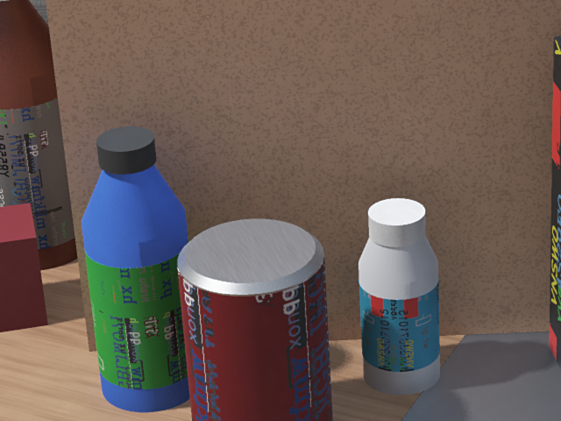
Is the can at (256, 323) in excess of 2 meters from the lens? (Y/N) N
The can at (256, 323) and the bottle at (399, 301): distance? 0.102 meters
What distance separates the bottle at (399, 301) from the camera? 0.963 meters
